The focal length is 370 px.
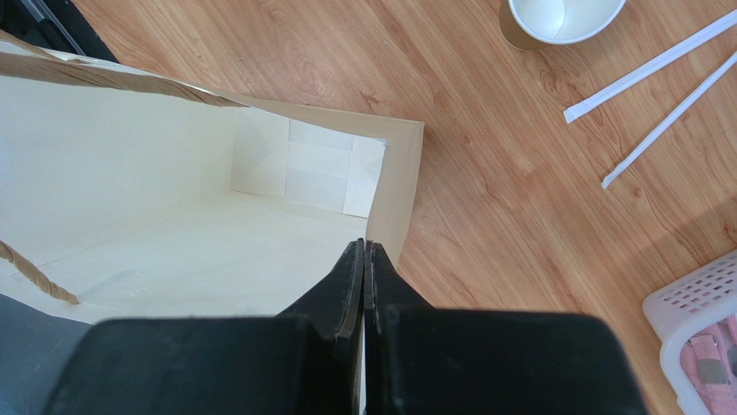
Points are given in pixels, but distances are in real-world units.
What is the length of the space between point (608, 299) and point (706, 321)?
0.11 m

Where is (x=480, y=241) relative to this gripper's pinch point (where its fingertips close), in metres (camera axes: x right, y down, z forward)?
(0.130, 0.022, 0.262)

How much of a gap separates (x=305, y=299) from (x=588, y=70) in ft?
1.31

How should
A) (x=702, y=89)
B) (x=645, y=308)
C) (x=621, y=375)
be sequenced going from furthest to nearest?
(x=645, y=308) → (x=702, y=89) → (x=621, y=375)

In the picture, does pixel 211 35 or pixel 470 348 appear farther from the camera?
pixel 211 35

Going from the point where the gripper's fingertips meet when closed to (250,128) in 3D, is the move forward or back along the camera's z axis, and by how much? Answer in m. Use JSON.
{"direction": "forward", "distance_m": 0.240}

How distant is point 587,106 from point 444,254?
0.687ft

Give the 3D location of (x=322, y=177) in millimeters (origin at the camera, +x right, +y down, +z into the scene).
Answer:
(-44, -30, 398)

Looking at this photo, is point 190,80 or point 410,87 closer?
point 410,87

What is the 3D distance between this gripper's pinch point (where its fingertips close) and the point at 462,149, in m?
0.28

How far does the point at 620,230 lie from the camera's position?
1.282 feet

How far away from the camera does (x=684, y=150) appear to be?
1.211ft

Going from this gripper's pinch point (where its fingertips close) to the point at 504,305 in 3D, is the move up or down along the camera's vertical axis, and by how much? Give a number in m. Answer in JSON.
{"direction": "down", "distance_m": 0.095}

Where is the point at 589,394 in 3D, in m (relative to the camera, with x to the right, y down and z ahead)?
(0.018, 0.015, 0.030)

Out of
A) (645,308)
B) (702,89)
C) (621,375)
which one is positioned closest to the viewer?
(621,375)

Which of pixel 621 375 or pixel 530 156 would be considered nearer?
pixel 621 375

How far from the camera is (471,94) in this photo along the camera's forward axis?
384 millimetres

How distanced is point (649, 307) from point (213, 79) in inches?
20.53

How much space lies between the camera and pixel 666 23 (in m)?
0.35

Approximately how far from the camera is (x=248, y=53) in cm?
40.4

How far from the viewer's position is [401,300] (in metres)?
0.09

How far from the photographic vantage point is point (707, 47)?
13.83 inches

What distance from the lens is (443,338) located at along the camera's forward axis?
1.29 inches

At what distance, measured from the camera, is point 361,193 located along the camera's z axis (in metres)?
0.39

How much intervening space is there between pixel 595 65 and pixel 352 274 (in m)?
0.38

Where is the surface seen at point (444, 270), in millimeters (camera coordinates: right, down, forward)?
(91, 73, 422)

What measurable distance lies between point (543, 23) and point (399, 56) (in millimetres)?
142
